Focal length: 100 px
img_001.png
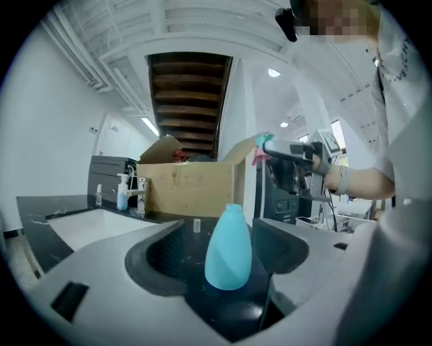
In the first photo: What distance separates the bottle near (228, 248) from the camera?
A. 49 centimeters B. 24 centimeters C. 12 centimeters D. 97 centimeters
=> C
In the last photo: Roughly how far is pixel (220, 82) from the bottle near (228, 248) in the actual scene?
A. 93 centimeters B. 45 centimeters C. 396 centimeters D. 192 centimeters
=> D
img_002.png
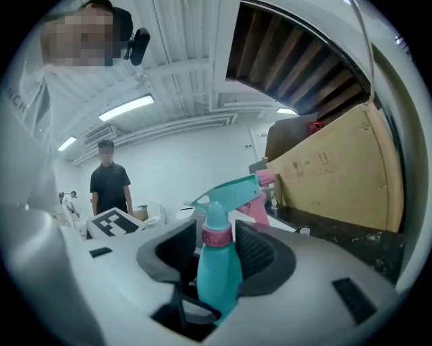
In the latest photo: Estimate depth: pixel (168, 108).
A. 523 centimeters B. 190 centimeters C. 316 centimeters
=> B
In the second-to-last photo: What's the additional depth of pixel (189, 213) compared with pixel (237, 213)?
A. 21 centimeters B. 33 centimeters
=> B
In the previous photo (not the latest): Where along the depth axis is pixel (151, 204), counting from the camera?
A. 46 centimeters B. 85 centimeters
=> A
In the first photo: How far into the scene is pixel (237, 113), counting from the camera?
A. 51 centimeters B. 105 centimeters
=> B
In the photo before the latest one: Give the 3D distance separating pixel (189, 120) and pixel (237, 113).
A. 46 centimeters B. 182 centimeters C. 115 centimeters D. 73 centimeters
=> C
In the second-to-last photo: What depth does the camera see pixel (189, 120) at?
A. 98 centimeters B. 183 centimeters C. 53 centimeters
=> B
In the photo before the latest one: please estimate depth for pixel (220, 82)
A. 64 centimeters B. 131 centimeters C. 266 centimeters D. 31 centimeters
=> B
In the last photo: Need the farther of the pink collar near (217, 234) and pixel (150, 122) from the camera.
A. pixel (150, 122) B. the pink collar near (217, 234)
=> A
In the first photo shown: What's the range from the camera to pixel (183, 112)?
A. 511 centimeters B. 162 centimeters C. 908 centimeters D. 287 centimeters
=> B
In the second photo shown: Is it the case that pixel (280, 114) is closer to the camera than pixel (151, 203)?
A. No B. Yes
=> A
